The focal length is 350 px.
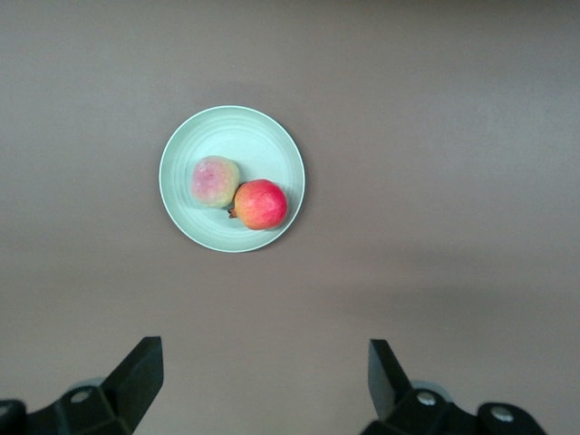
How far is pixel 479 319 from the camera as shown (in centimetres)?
58.4

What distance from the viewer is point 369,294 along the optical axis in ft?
1.917

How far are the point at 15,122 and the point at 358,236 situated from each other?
584 millimetres

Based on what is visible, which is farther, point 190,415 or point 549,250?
point 190,415

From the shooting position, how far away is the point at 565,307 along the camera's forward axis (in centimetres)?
57.8

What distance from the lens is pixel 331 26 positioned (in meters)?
0.530

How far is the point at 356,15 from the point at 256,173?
28.4 cm

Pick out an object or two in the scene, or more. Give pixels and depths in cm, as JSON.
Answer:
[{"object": "plate", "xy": [262, 136], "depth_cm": 55.2}]

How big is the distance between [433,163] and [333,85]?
0.199 meters

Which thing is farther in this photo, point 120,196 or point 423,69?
point 120,196

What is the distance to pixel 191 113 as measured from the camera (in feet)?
1.820

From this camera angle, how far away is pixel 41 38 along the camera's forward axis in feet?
1.779

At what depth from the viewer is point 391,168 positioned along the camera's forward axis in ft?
1.827

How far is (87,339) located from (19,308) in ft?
0.423

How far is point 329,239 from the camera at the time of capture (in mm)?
575

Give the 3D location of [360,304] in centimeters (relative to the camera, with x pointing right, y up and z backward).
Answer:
(11.4, -14.3, -58.7)

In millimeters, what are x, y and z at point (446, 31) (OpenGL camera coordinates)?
(233, 284, -526)

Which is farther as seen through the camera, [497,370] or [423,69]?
[497,370]
